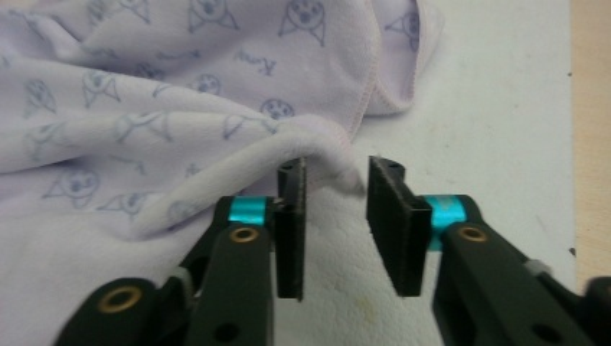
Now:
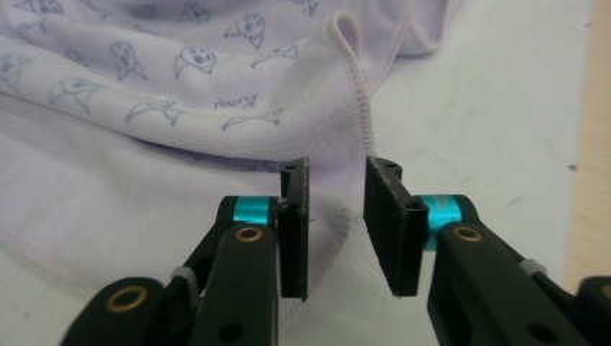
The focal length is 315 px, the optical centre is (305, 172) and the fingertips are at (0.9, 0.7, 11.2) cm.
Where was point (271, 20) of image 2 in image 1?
[226, 81]
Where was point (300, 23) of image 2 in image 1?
[257, 84]
